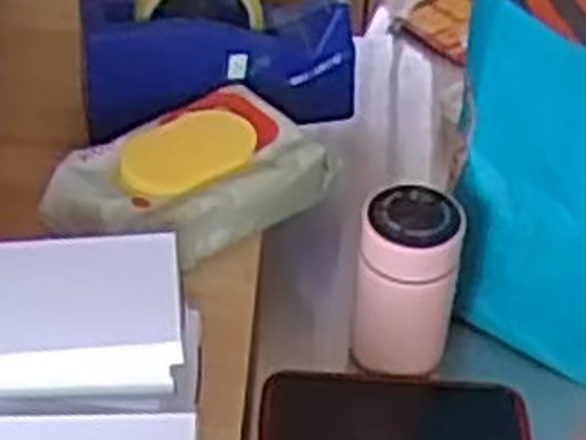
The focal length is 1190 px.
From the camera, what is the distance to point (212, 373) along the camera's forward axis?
0.753 meters

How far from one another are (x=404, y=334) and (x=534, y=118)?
0.540 feet

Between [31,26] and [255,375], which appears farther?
[31,26]

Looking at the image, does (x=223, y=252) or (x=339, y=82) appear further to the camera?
(x=339, y=82)

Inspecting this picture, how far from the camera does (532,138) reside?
2.435ft

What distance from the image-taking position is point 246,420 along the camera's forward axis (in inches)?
29.24

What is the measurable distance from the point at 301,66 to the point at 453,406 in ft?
0.936

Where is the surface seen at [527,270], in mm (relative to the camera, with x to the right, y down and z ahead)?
(156, 34, 789)

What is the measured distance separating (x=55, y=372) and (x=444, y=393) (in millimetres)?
284

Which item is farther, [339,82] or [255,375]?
[339,82]

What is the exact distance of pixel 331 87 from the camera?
3.061ft

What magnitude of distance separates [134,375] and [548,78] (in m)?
0.300

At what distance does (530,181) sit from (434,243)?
7.6cm

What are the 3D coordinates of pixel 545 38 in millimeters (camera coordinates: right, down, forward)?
(149, -107, 699)

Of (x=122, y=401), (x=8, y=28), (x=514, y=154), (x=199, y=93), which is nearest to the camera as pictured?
(x=122, y=401)

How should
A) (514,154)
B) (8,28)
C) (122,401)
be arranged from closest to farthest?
(122,401), (514,154), (8,28)

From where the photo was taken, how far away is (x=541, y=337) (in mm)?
805

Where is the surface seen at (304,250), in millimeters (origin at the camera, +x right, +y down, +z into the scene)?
(9, 23, 896)

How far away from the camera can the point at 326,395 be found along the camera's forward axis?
0.812m

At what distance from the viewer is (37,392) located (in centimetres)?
66.5

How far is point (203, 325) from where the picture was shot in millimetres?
776

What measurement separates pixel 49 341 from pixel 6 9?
1.650ft

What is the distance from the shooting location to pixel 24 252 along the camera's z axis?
685 millimetres
